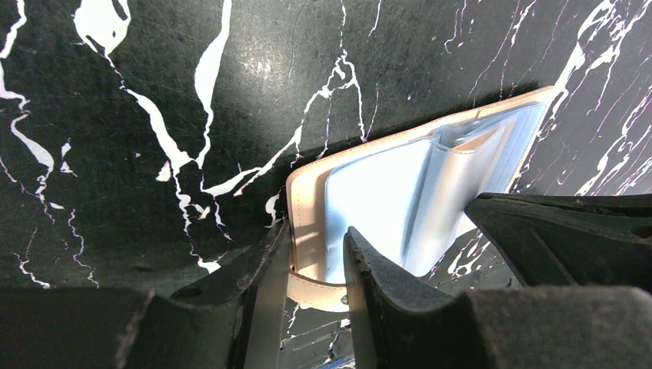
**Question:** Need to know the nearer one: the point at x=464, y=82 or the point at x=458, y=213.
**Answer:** the point at x=464, y=82

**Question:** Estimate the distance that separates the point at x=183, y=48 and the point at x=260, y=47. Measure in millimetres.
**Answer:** 22 mm

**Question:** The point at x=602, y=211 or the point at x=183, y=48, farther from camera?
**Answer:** the point at x=602, y=211

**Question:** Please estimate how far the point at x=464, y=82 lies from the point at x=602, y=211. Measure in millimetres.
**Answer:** 88 mm

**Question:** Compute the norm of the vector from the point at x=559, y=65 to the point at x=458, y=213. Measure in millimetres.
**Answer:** 96 mm

